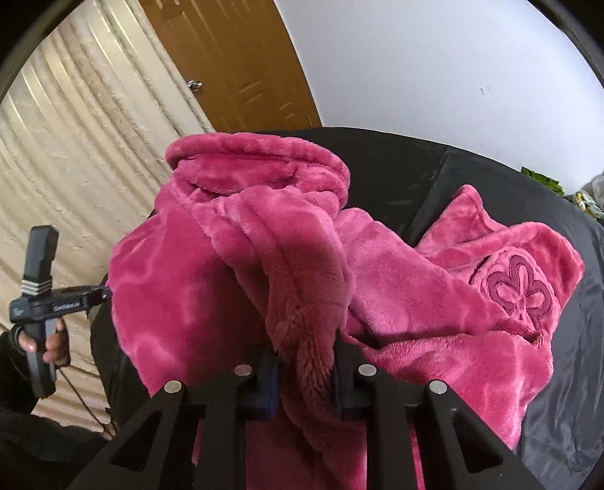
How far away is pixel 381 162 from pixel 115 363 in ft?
1.739

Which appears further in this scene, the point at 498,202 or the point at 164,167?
the point at 164,167

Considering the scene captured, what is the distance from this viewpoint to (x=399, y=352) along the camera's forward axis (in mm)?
114

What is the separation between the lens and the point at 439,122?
102.4cm

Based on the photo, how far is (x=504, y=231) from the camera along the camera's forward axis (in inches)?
6.49

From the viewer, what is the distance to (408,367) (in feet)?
0.356

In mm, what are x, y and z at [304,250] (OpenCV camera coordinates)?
(0, -4, 105)

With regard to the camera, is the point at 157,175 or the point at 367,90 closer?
the point at 157,175

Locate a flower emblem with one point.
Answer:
[519, 290]

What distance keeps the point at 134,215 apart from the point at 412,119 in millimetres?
1601

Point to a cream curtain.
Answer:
(76,158)

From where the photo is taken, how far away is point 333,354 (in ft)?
0.269

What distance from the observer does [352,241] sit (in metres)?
0.157

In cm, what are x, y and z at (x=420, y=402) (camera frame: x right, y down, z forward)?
(3.6, 4.5, 5.7)

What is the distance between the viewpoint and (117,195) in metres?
0.736

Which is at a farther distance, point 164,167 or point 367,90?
point 367,90

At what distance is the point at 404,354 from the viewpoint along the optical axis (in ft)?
0.373

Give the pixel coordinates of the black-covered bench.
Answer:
(578,339)

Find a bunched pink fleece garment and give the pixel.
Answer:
(234, 271)

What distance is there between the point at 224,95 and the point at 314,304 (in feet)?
4.269

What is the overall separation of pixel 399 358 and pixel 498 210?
239mm
